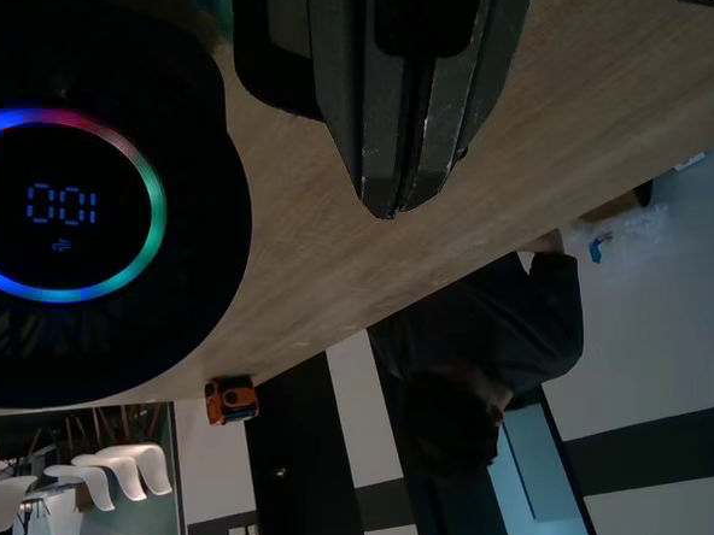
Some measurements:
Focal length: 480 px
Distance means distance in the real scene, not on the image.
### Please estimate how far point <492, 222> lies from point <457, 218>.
roughly 6.0 cm

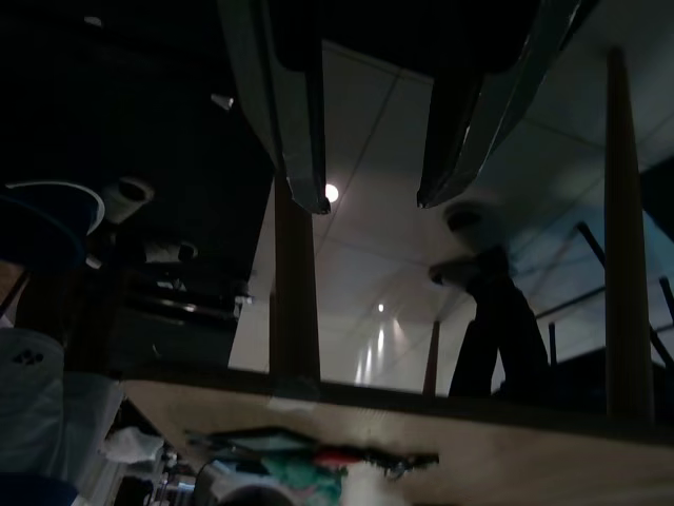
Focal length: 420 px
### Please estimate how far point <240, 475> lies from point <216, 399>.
roughly 19.4 cm

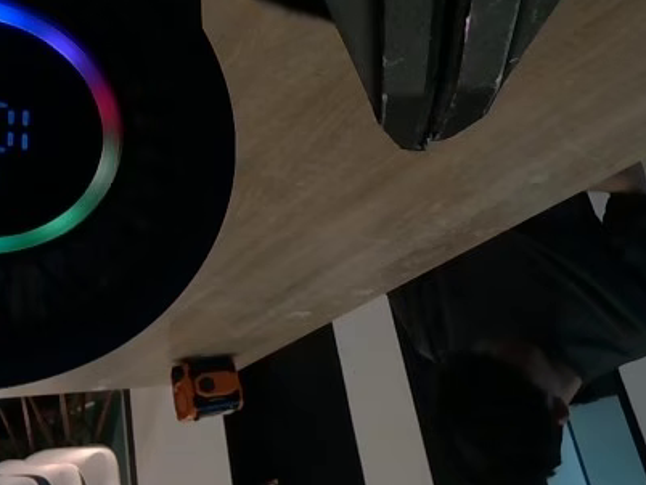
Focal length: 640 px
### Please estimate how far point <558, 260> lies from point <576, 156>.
roughly 47.2 cm

